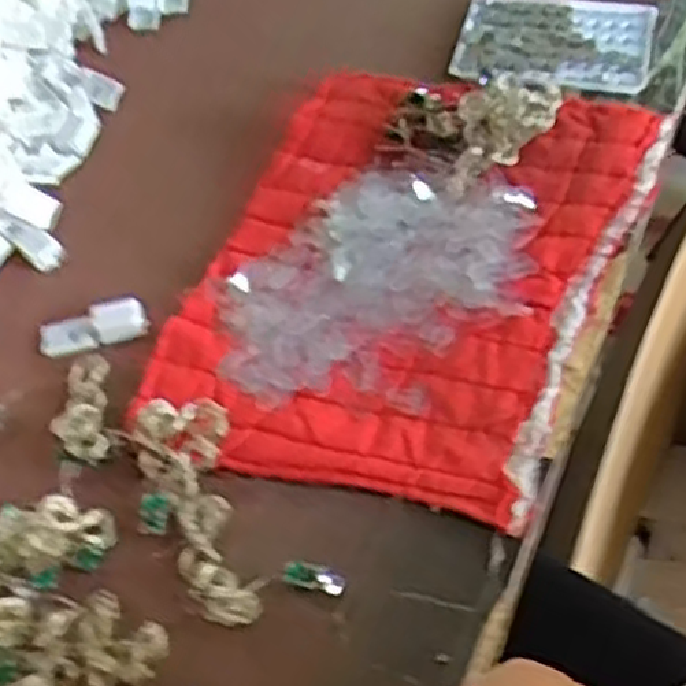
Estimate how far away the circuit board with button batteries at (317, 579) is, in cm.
44.6
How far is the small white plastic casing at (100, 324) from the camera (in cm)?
54.8
